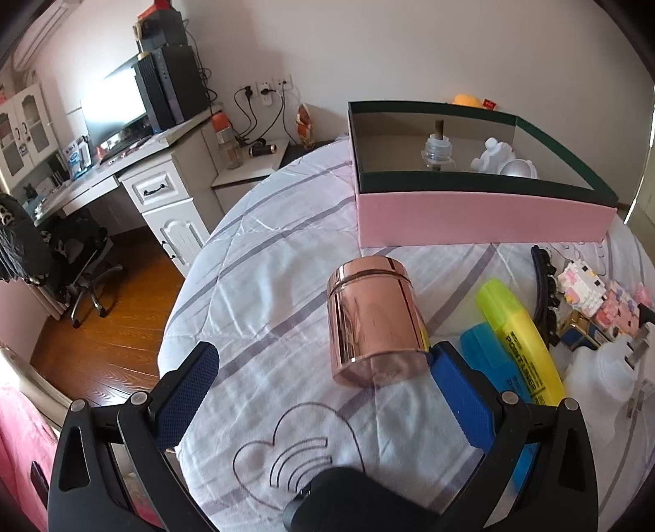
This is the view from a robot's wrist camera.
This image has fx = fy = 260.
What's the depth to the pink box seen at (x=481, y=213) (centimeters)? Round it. ~15 centimeters.
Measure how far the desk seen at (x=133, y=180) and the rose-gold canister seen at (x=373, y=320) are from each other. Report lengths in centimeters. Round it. ~103 centimeters.
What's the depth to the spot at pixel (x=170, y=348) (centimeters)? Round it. ~14 centimeters.
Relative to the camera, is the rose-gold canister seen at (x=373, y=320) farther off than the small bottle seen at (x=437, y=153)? No.
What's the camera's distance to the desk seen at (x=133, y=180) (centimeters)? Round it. ~72 centimeters.
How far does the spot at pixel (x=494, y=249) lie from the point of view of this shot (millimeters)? ~165 millimeters.
